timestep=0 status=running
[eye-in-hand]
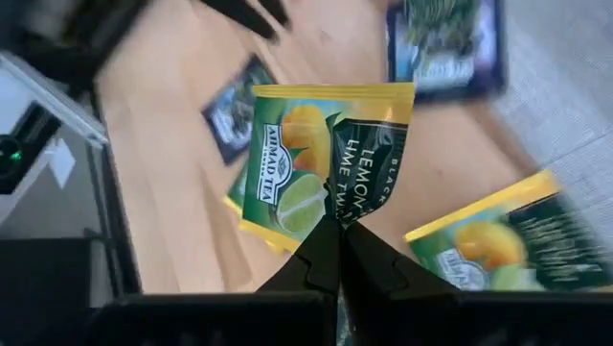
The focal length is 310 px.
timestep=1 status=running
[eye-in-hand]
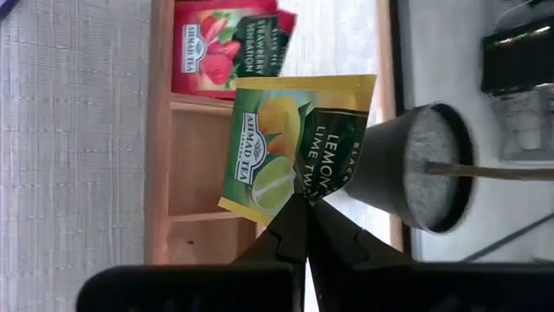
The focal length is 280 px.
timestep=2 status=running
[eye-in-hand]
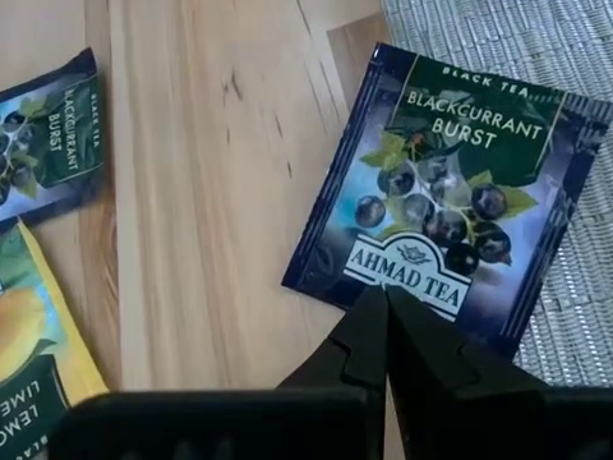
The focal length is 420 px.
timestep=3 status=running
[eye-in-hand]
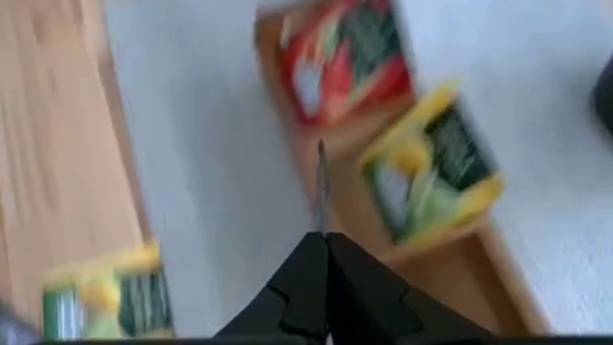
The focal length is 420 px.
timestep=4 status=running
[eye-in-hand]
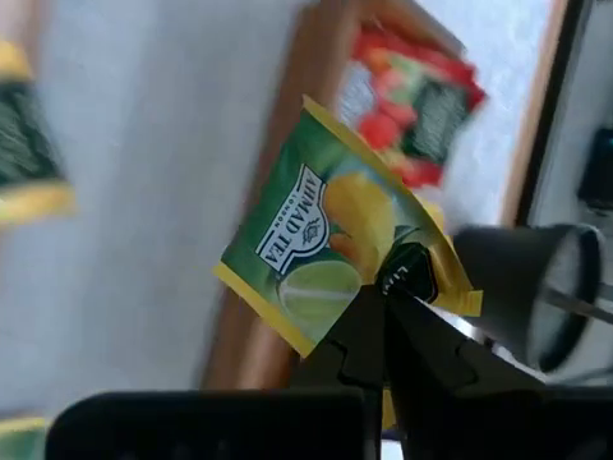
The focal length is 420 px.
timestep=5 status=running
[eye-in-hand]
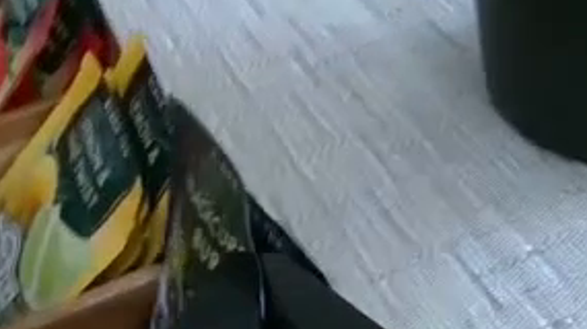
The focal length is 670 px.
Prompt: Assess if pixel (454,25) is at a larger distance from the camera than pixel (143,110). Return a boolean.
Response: True

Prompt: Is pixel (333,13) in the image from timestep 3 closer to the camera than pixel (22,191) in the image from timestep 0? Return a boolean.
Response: True

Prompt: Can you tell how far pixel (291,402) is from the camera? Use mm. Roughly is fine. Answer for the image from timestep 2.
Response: About 34 mm

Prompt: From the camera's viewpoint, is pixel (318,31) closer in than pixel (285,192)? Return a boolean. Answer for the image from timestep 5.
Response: False

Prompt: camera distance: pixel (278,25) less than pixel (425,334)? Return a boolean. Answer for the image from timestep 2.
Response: False

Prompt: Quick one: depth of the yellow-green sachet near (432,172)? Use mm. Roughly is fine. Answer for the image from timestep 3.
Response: About 222 mm

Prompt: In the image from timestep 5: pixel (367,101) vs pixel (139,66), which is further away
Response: Pixel (367,101)

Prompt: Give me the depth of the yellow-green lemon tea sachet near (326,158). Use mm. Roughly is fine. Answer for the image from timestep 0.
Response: About 112 mm

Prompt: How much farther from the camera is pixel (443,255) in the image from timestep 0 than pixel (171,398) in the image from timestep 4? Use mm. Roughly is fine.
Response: 133 mm

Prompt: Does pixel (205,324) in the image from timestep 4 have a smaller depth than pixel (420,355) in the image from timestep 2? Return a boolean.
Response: False

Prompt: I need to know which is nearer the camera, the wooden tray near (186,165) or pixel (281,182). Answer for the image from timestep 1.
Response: Pixel (281,182)

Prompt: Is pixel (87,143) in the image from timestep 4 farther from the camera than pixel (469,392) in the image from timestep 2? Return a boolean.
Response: True

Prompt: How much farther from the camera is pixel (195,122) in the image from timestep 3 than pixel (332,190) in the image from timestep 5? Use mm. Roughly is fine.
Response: 67 mm

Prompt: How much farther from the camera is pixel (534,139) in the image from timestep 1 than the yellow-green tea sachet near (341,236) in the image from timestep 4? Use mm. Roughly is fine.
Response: 2175 mm

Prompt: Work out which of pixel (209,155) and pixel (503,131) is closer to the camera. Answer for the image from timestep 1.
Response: Pixel (209,155)

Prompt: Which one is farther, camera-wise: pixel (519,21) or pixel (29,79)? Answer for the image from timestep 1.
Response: Pixel (519,21)

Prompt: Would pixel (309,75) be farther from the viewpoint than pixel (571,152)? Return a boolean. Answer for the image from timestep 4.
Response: False

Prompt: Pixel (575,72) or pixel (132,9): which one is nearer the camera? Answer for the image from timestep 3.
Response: Pixel (575,72)

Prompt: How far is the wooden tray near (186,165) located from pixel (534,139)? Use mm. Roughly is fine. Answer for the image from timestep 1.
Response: About 2986 mm

